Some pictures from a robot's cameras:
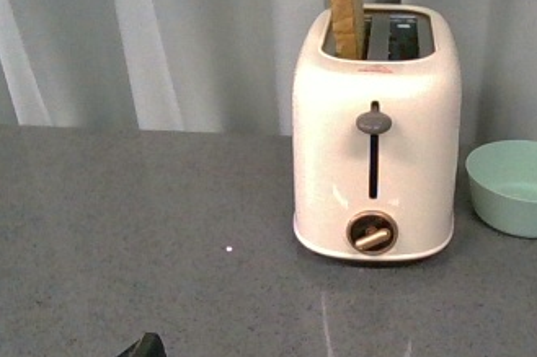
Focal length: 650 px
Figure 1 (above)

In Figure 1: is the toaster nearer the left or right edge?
right
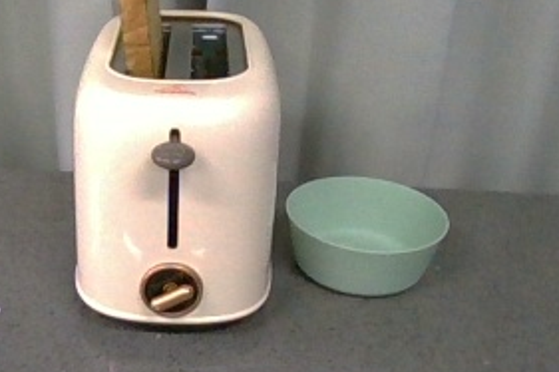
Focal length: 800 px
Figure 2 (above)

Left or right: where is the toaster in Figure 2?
left
